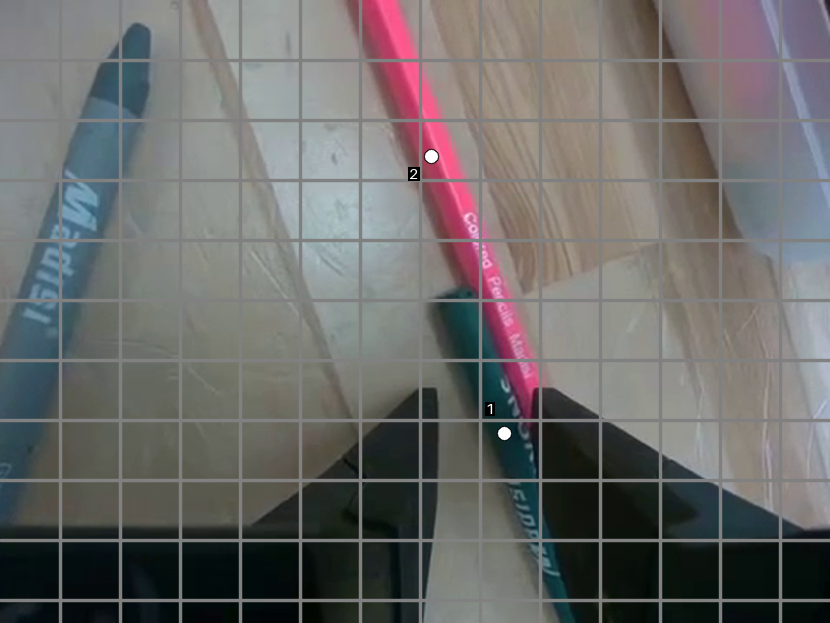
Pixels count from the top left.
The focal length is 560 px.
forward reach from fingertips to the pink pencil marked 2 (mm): 21
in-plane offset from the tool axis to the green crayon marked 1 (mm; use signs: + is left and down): -4, 7
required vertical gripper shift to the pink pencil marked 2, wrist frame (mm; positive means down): -46
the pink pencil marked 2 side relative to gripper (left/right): left
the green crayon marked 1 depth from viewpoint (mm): 115
